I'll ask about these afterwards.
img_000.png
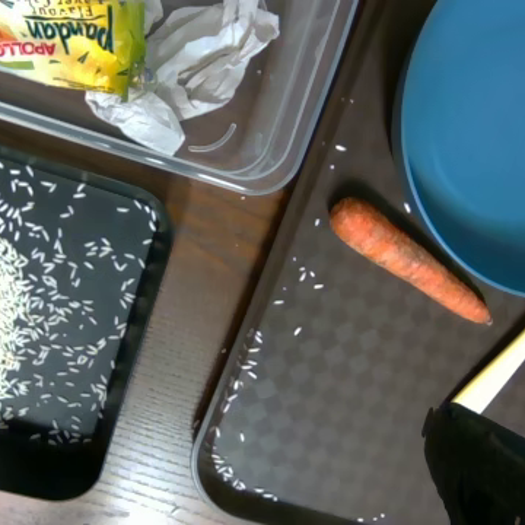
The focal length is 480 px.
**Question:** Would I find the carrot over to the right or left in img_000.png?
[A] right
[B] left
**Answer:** A

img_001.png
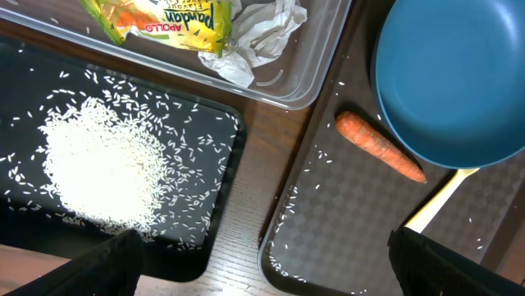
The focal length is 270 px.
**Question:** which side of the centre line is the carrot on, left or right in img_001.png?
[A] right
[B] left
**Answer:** A

